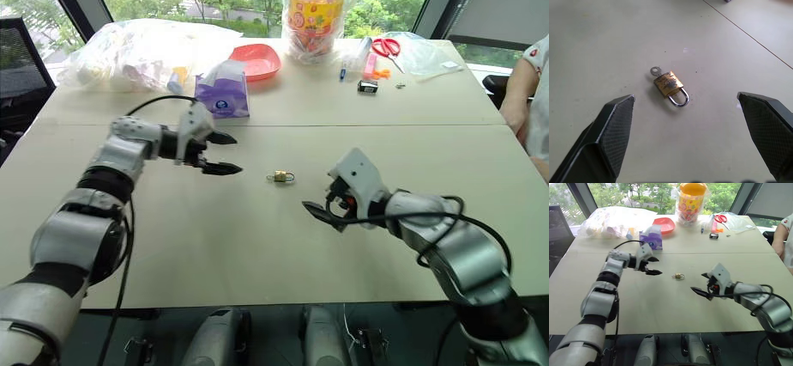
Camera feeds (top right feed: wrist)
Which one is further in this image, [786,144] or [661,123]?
[661,123]

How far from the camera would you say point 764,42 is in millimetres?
221

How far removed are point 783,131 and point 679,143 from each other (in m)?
0.087

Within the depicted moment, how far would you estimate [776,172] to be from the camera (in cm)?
6.5

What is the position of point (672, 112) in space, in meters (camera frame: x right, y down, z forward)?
(0.004, 0.022, 0.152)

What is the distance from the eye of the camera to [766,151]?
7.1 centimetres

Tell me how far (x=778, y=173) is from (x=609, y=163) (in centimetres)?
7.2

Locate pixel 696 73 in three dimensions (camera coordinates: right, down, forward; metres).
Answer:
(0.032, -0.021, 0.178)

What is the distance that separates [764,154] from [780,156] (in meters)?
0.011

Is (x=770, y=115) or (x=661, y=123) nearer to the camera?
(x=770, y=115)

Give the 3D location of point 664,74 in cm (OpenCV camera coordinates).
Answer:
(-0.5, -1.9, 16.4)

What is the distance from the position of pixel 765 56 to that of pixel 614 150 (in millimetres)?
224

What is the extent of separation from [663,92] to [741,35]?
158 millimetres

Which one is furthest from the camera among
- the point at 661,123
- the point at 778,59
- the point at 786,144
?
the point at 778,59

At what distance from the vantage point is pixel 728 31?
0.227 metres

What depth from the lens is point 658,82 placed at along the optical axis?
0.523ft

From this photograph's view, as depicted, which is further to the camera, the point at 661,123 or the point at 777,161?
the point at 661,123

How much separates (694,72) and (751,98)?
0.327ft

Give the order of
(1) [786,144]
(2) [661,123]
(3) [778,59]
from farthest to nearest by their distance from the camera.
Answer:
(3) [778,59] > (2) [661,123] > (1) [786,144]

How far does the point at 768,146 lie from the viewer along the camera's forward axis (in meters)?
0.070

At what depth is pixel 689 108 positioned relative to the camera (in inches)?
6.11

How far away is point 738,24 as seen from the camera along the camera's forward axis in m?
0.237

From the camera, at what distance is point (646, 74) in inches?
6.85
